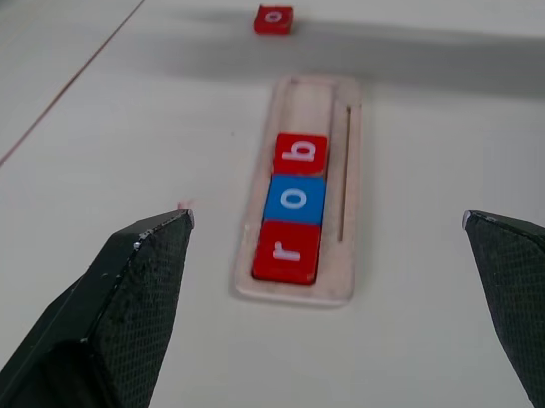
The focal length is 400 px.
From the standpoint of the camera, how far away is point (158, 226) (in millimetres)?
82

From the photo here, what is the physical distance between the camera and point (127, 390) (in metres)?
0.07

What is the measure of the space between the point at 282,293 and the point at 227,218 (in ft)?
0.17

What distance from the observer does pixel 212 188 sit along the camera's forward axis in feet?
0.73

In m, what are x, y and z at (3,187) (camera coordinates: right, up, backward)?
(-0.155, 0.010, -0.232)

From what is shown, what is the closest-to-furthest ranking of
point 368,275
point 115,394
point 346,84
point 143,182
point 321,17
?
point 115,394 → point 368,275 → point 143,182 → point 346,84 → point 321,17

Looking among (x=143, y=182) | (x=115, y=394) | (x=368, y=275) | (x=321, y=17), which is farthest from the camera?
(x=321, y=17)

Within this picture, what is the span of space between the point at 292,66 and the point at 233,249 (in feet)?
0.50

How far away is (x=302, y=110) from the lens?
0.831 ft

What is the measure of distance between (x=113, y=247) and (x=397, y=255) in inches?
6.07

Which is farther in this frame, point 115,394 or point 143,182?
point 143,182

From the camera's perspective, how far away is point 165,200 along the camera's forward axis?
219mm

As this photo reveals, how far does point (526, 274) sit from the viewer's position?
74mm

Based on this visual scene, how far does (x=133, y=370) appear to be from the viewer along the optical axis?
6.9 cm

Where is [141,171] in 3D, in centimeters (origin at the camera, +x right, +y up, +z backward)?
(-7.6, 1.9, -23.3)

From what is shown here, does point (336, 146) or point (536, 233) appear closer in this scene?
point (536, 233)

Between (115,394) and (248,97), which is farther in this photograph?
(248,97)

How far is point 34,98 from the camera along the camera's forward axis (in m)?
0.27

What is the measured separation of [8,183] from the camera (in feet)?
0.77

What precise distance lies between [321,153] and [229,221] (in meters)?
0.07

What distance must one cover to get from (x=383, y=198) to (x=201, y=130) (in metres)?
0.12

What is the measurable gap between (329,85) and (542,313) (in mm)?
221

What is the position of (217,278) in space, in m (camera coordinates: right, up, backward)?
(-0.027, -0.036, -0.192)
